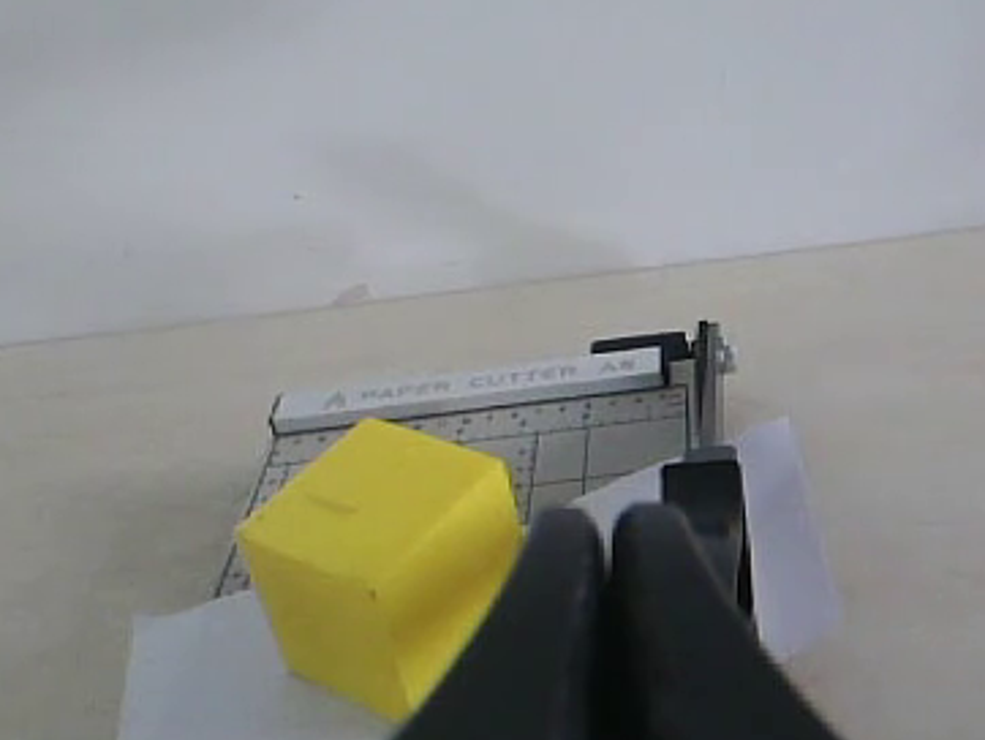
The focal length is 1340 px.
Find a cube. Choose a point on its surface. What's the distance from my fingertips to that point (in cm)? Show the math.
Where the fingertips would meet: pixel (607, 606), depth ~ 12.1 cm
Cube: pixel (382, 556), depth ~ 39.5 cm
Ahead = object depth - fingertip depth = 39.5 - 12.1 = 27.4 cm
Right of the fingertips ~ -6.6 cm
Down from the fingertips ~ 6.3 cm
Total distance = sqrt(ahead**2 + right**2 + down**2) = sqrt(27.4**2 + (-6.6)**2 + 6.3**2) = 28.9 cm
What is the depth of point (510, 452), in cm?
52.3
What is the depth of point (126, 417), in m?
0.660
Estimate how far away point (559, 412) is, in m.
0.539
